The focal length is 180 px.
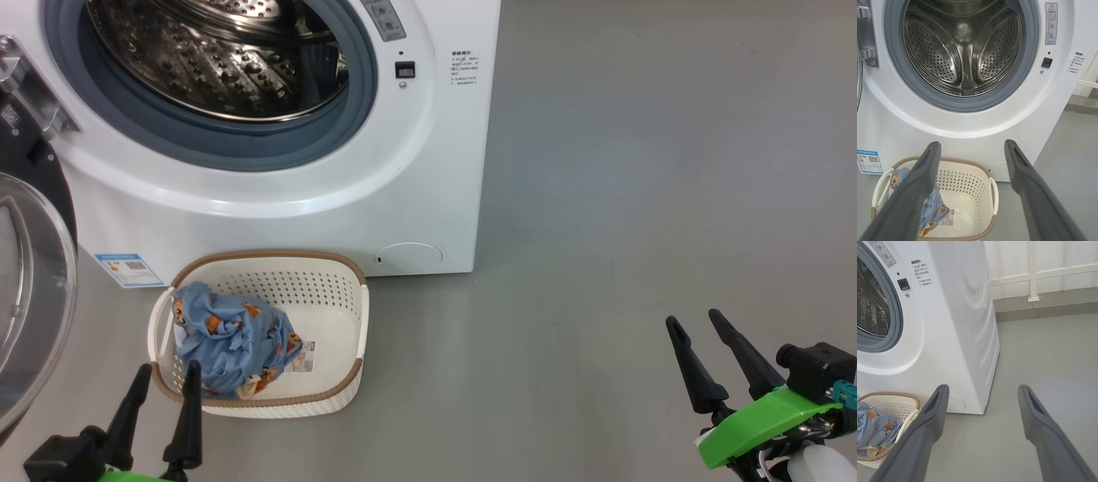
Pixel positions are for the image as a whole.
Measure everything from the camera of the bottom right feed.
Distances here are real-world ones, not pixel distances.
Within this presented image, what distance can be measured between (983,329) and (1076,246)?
0.827 metres

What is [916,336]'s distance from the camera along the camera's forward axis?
1.468ft

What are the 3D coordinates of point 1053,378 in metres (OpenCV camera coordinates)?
(0.291, 0.067, 0.667)

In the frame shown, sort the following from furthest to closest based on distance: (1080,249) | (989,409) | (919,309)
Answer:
(1080,249) > (989,409) > (919,309)

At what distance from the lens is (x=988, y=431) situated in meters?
0.553

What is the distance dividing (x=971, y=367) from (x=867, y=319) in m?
0.418

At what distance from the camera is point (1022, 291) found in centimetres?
116.1

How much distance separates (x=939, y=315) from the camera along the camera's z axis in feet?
1.236

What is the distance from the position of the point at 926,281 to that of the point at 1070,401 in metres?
0.552

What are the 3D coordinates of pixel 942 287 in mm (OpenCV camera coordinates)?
(-69, -145, 341)

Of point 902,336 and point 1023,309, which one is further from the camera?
point 1023,309

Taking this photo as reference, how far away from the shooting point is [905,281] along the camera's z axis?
0.361 metres

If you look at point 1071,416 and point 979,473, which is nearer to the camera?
point 979,473

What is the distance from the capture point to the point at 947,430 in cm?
58.9

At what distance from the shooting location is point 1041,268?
41.15 inches

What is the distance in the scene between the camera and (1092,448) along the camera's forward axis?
1.461ft

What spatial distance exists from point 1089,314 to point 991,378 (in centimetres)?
71.9

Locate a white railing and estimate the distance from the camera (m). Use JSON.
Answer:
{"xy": [1070, 266], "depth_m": 0.994}
